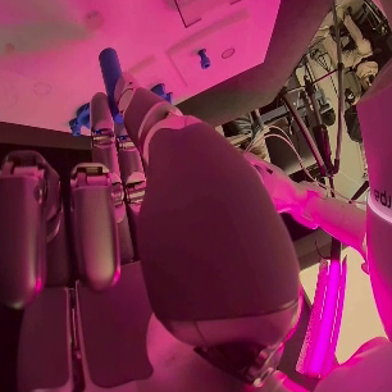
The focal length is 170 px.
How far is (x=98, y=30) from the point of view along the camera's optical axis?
10.9cm

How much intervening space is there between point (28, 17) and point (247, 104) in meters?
0.612

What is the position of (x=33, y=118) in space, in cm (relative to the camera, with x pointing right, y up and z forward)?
(-23.5, 8.2, 16.6)

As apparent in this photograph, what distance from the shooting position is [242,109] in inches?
23.54

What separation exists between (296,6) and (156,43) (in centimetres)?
21.7

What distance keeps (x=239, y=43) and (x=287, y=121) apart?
55.92 inches

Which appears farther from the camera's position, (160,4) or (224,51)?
(224,51)

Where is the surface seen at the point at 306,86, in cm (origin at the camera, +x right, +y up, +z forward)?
(52.9, 36.8, 65.0)

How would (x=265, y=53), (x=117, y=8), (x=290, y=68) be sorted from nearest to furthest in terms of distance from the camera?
(x=117, y=8) < (x=265, y=53) < (x=290, y=68)

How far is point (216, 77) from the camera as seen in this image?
29.1 cm

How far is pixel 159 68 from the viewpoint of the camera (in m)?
0.203

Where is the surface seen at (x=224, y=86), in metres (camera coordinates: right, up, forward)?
(0.072, 0.196, 0.360)

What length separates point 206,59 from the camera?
19.5 centimetres

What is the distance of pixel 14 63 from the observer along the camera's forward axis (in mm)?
80

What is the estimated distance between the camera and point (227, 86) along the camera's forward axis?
0.362 meters

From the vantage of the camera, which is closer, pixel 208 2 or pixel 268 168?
pixel 208 2

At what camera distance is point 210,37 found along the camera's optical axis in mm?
180

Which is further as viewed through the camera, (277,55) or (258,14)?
(277,55)

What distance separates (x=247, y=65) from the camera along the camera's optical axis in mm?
290

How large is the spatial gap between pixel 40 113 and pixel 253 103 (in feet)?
2.036

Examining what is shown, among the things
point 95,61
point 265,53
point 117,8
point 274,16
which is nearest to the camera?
point 117,8

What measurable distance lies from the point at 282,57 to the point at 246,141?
1.302m
